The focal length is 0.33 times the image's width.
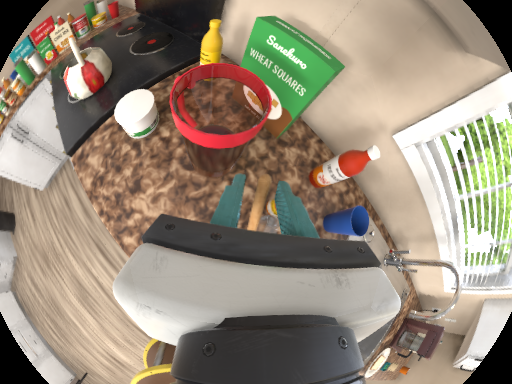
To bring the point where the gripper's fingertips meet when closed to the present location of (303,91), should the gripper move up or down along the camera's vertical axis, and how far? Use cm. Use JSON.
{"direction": "up", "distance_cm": 19.6}

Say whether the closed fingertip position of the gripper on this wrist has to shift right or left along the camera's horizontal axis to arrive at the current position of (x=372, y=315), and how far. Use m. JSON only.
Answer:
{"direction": "right", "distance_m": 0.036}

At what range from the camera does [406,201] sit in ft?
1.322

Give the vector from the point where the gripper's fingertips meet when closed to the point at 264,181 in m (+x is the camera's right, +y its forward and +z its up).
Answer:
(0.003, -0.034, 0.005)

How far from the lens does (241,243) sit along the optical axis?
6.7cm

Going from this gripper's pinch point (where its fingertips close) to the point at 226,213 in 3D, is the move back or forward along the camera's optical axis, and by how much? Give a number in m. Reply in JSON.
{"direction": "back", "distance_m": 0.082}

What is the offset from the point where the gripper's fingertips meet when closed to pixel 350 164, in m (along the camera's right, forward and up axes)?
(0.197, 0.137, 0.054)

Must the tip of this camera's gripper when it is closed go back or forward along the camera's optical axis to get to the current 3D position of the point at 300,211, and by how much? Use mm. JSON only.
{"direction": "back", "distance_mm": 63}

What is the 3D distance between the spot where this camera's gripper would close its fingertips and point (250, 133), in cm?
7.3

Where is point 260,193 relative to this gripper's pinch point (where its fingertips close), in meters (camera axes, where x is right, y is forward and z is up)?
(-0.001, -0.023, -0.006)

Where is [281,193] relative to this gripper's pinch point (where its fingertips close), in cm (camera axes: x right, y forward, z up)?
(1.9, -2.8, -0.6)

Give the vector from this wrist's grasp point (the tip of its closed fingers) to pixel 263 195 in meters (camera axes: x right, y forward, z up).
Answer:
(0.002, -0.022, -0.008)

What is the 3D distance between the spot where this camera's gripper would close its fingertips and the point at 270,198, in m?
0.246

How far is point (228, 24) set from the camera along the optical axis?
0.363m

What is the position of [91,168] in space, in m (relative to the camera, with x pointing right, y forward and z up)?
(-0.444, 0.304, 0.063)

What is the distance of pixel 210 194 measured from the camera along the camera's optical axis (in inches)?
15.32

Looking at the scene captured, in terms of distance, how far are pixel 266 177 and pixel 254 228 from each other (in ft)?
0.266

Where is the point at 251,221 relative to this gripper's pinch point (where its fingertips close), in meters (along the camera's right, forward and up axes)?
(-0.010, 0.014, -0.040)
